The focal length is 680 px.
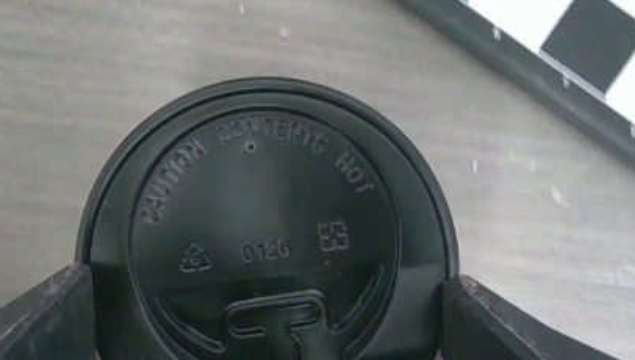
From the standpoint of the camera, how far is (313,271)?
142 mm

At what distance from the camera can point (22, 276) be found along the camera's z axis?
11.65 inches

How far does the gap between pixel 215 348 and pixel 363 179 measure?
0.156 ft

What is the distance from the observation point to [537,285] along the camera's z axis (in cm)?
31.0

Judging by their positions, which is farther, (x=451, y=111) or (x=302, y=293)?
(x=451, y=111)

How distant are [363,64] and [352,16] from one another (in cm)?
2.2

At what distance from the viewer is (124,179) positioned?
0.14 m

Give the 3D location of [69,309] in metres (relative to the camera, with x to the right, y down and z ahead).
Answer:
(-0.046, 0.024, 0.122)

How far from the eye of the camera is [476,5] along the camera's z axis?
0.29m

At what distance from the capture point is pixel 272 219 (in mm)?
142

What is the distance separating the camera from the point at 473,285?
0.14 metres

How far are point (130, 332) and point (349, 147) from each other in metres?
0.06

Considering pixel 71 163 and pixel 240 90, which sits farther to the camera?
pixel 71 163

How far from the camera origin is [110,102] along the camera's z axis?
299 mm

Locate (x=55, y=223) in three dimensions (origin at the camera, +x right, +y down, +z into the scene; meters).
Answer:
(-0.118, 0.019, 0.297)

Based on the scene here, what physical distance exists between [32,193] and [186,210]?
0.18 m

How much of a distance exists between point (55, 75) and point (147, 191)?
0.18 meters

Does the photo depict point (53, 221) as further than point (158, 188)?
Yes

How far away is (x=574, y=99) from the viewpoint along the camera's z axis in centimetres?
29.2

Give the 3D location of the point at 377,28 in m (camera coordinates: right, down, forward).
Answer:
(0.026, -0.067, 0.307)

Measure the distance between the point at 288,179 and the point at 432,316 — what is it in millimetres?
42
